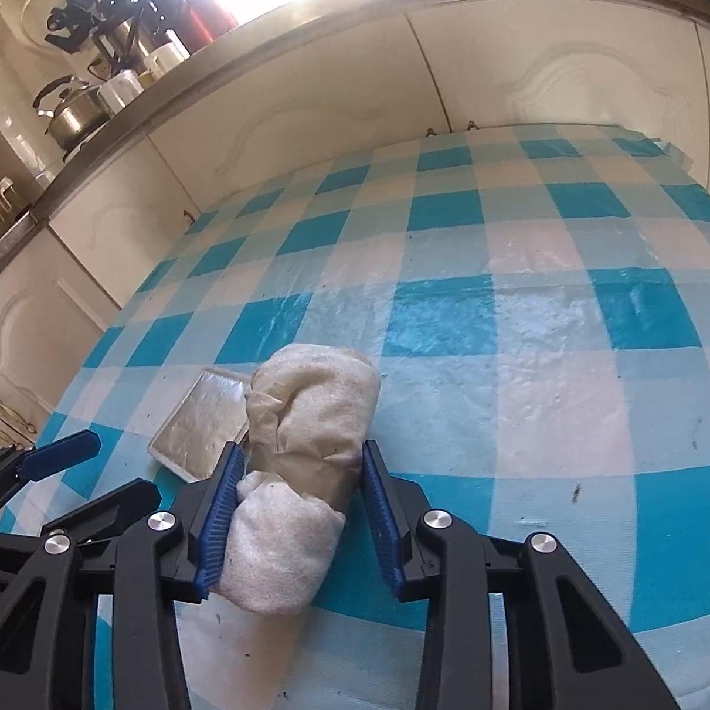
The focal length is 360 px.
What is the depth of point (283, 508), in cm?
9.8
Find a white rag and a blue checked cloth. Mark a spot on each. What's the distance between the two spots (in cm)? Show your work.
White rag: pixel (310, 397), depth ~ 11.8 cm
Blue checked cloth: pixel (561, 315), depth ~ 13.8 cm
Gap across the image ~ 12.3 cm
Depth gap = 13.8 - 11.8 = 2.0 cm
Straight-line distance = sqrt(gap across the image**2 + depth gap**2) = sqrt(12.3**2 + 2.0**2) = 12.5 cm
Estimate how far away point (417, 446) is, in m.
0.134
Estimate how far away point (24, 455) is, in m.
0.163
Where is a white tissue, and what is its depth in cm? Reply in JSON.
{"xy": [284, 535], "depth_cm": 9.3}
